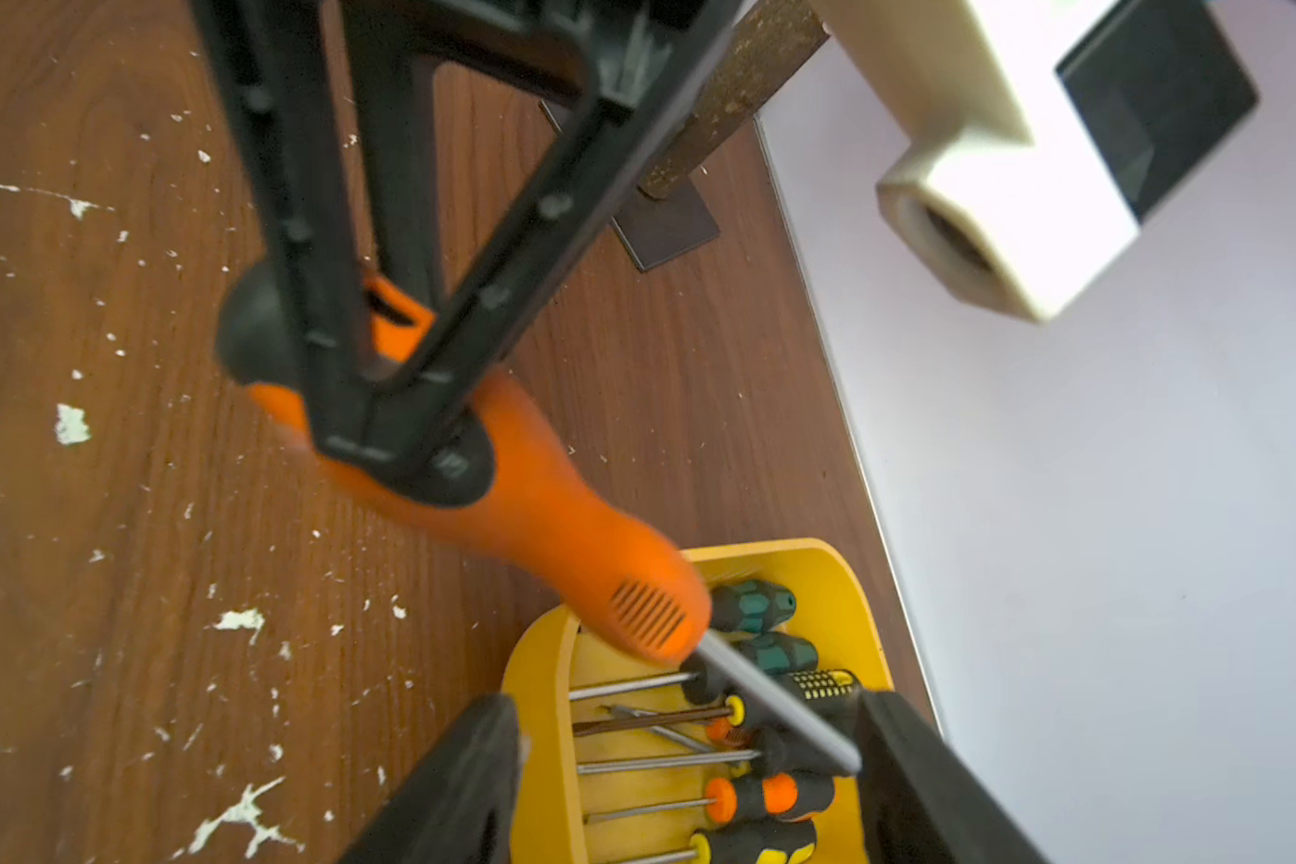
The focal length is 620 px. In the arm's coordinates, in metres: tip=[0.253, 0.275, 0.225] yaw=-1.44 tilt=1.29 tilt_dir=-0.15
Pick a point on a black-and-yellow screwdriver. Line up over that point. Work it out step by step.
Black-and-yellow screwdriver: at (755, 845)
Spot straight below the gripper: (244, 851)
Offset right in the image: about 0.233 m
Offset up in the image: about 0.018 m
Image right, in the arm's axes = (cos(yaw), sin(yaw)) = (cos(-1.44), sin(-1.44)) = (0.130, -0.991)
Image up, in the arm's axes = (-sin(yaw), cos(yaw)) = (0.991, 0.130)
Move = offset right * image right + offset up * image up = 0.233 * (0.130, -0.991) + 0.018 * (0.991, 0.130) = (0.048, -0.229) m
Goal = tip + move = (0.253, 0.275) + (0.048, -0.229) = (0.301, 0.046) m
Distance to move = sqrt(0.048^2 + (-0.229)^2) = 0.234 m
Already lined up (within 0.02 m)? 0.234 >= 0.02, so no
